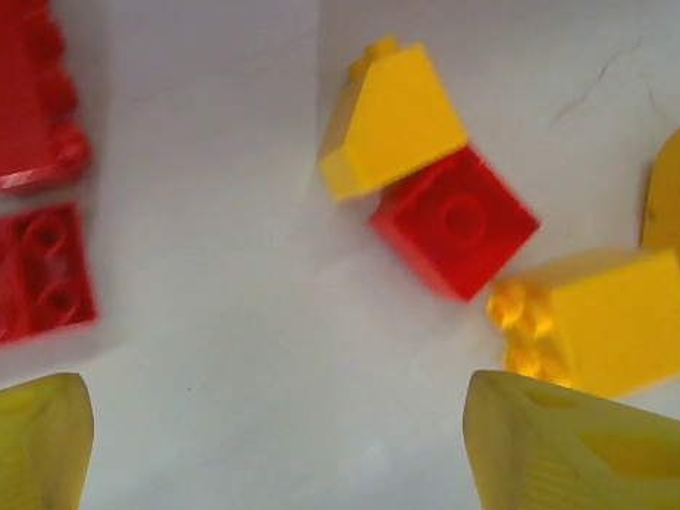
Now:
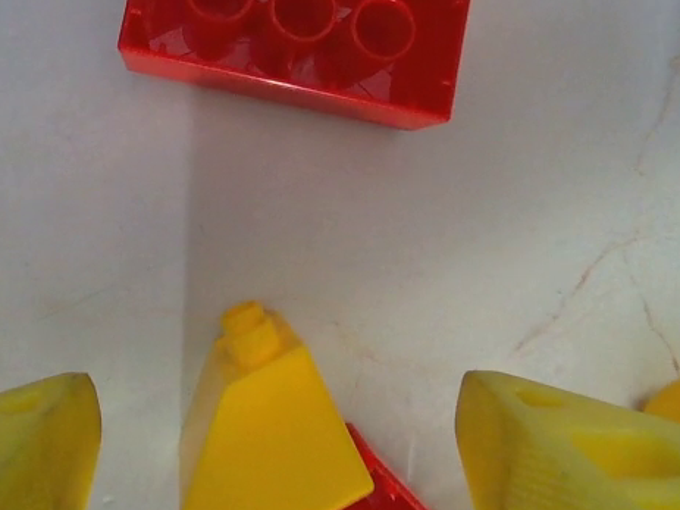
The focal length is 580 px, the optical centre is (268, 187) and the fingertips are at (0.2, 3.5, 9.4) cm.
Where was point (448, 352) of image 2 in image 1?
[508, 116]
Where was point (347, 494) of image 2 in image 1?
[450, 140]
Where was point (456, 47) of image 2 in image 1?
out of view
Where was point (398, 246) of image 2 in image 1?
[467, 38]
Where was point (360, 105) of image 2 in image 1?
out of view
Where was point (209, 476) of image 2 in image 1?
[360, 120]
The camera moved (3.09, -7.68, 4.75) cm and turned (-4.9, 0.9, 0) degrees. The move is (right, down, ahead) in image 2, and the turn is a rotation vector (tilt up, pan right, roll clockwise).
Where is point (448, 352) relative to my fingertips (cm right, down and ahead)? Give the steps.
Same point in image 1: (508, 116)
Lens distortion: small
Without the rotation = (508, 116) rotated by (4.9, -0.9, 0) degrees = (501, 66)
Parallax in y = 66 − 352 = -286 px
Pixels from centre = 66 − 187 = -121 px
Depth = (focal length × move down − pixels from centre × move ahead) ÷ parallax = (580 × (-7.68) − (-121) × 4.75) ÷ (-286) = (-4454.4 − (-574.75)) ÷ (-286) = -3879.65 ÷ (-286) = 13.6 cm
Right of the camera = (x − centre x) × depth ÷ focal length = (448 − 268) × 13.6 ÷ 580 = 4.2 cm
Down from the camera = (y − centre y) × depth ÷ focal length = (352 − 187) × 13.6 ÷ 580 = 3.9 cm
From the fingertips = (right, down, depth) − fingertips = (4.2, 3.9, 13.6) − (0.2, 3.5, 9.4) = (4.0, 0.4, 4.2) cm
If I closed now, would that point be between the fingertips? no
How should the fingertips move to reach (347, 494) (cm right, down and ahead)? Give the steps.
Same point in image 1: (450, 140)
Lens distortion: small
Without the rotation = (450, 140) rotated by (4.9, -0.9, 0) degrees = (442, 90)
Parallax in y = 90 − 494 = -404 px
Pixels from centre = 90 − 187 = -97 px
Depth = (focal length × move down − pixels from centre × move ahead) ÷ parallax = (580 × (-7.68) − (-97) × 4.75) ÷ (-404) = (-4454.4 − (-460.75)) ÷ (-404) = -3993.65 ÷ (-404) = 9.9 cm
Right of the camera = (x − centre x) × depth ÷ focal length = (347 − 268) × 9.9 ÷ 580 = 1.3 cm
Down from the camera = (y − centre y) × depth ÷ focal length = (494 − 187) × 9.9 ÷ 580 = 5.2 cm
From the fingertips = (right, down, depth) − fingertips = (1.3, 5.2, 9.9) − (0.2, 3.5, 9.4) = (1.1, 1.7, 0.5) cm
If I closed now, would that point be between the fingertips? no
